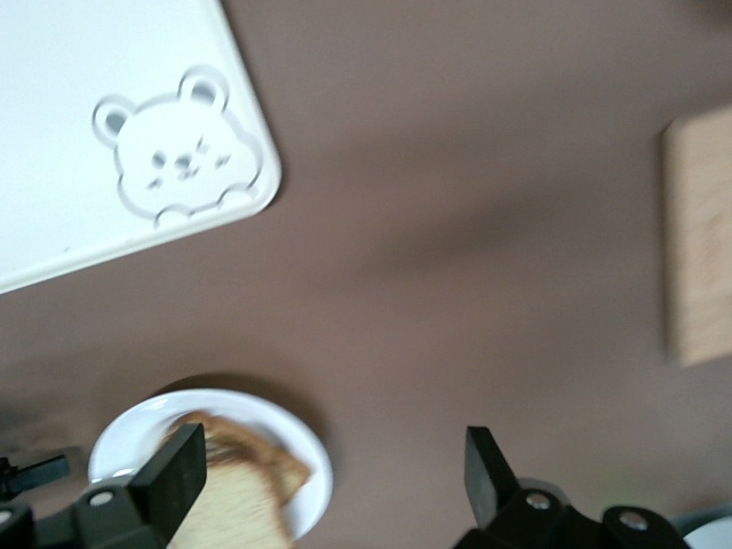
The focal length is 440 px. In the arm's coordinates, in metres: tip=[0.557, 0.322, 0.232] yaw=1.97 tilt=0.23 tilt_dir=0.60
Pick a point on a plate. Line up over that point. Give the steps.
Plate: at (126, 445)
Spot straight below the gripper: (339, 253)
Error right in the picture ≈ -0.205 m
Error up in the picture ≈ -0.173 m
Picture right, in the arm's axes = (cos(yaw), sin(yaw)) = (cos(1.97), sin(1.97)) = (-0.389, 0.921)
Picture up, in the arm's axes = (-sin(yaw), cos(yaw)) = (-0.921, -0.389)
Move = error right × picture right + error up × picture up = -0.205 × (-0.389, 0.921) + (-0.173) × (-0.921, -0.389) = (0.239, -0.122) m
New position = tip + move = (0.557, 0.322) + (0.239, -0.122) = (0.796, 0.200) m
Distance to move = √(0.239² + (-0.122)²) = 0.268 m
Already lined up (within 0.02 m)? 0.268 ≥ 0.02, so no
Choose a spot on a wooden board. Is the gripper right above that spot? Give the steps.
Wooden board: at (698, 140)
Spot straight below the gripper: (339, 253)
Error right in the picture ≈ 0.295 m
Error up in the picture ≈ 0.093 m
Picture right, in the arm's axes = (cos(yaw), sin(yaw)) = (cos(1.97), sin(1.97)) = (-0.389, 0.921)
Picture up, in the arm's axes = (-sin(yaw), cos(yaw)) = (-0.921, -0.389)
Move = error right × picture right + error up × picture up = 0.295 × (-0.389, 0.921) + 0.093 × (-0.921, -0.389) = (-0.200, 0.236) m
New position = tip + move = (0.557, 0.322) + (-0.200, 0.236) = (0.357, 0.558) m
Distance to move = √((-0.200)² + 0.236²) = 0.309 m
Lined up (within 0.02 m)? 0.309 ≥ 0.02, so no
